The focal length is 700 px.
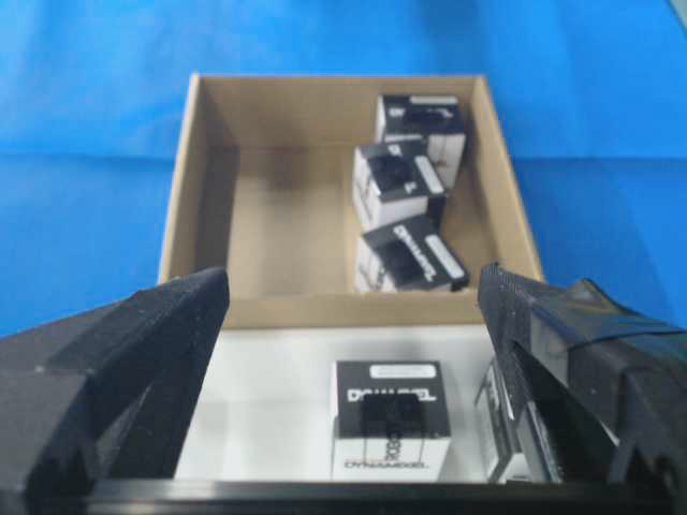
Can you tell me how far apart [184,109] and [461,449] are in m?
0.364

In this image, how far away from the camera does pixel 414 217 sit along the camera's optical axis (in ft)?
1.469

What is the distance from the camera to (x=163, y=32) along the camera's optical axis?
2.172ft

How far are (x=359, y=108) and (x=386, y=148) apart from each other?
67mm

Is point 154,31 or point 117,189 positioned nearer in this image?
point 117,189

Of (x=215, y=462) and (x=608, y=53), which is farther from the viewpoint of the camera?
(x=608, y=53)

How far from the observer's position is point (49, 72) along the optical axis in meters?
0.617

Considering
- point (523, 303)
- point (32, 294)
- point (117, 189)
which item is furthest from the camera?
point (117, 189)

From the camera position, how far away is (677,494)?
0.080m

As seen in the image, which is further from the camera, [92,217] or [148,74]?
[148,74]

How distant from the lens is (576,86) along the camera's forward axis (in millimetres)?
631

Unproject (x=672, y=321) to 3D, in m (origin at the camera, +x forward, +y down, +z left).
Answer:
(0.469, 0.036, -0.224)

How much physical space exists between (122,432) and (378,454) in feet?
0.820

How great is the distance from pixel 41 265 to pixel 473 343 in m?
0.296

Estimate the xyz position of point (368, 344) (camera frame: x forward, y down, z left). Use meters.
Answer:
(0.414, 0.046, -0.017)

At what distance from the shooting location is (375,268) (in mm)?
433

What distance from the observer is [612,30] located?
0.690m

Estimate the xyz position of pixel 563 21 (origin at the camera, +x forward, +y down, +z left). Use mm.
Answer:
(697, -246, -224)

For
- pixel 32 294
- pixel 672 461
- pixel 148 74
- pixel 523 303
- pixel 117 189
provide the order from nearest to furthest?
pixel 672 461, pixel 523 303, pixel 32 294, pixel 117 189, pixel 148 74

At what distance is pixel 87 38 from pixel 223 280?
0.580m

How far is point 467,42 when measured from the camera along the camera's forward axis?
66.8 cm

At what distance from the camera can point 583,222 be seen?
0.524 meters

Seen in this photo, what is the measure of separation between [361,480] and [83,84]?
0.429 m
